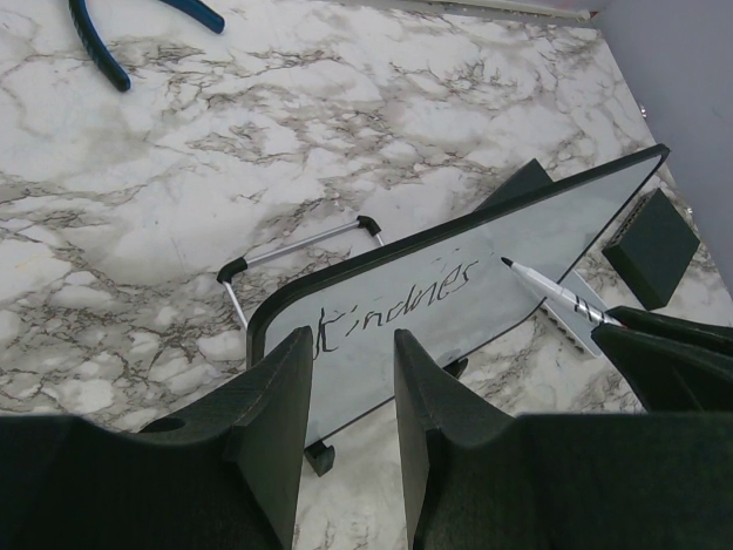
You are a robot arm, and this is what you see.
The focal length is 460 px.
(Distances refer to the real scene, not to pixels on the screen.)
I'm wondering how far pixel 710,330 is from pixel 170,389. A rough figure will do. Approx. 325mm.
How much more remote from the camera is pixel 386,107 than pixel 170,389? A rough figure will do. Approx. 172mm.
Depth reading at pixel 143,116? A rough figure will do. Approx. 375mm.
What's the spatial distance between pixel 520,250 and pixel 143,116? A rough figure will do. Approx. 312mm.
Are the camera and pixel 128,198 separated by more than 500mm? Yes or no? No.
Say whether pixel 710,330 is located less than 300mm from the camera that shot this. Yes or no? Yes.
Report the depth value at pixel 54,401. A rough figure will do. Approx. 291mm.
